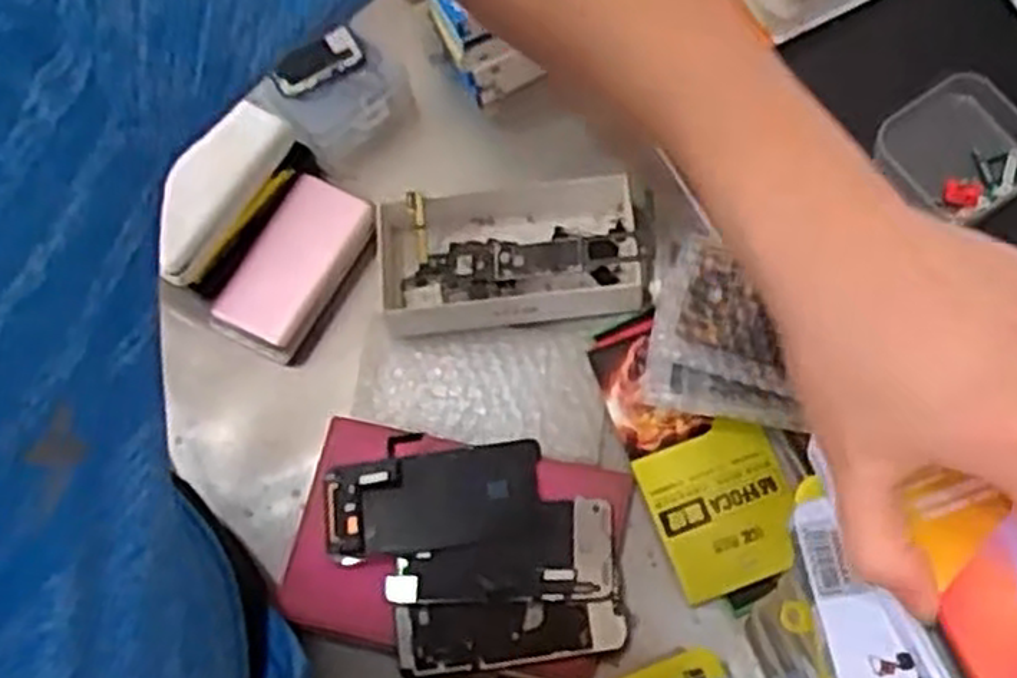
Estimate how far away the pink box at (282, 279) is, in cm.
73.3
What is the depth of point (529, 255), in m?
0.709
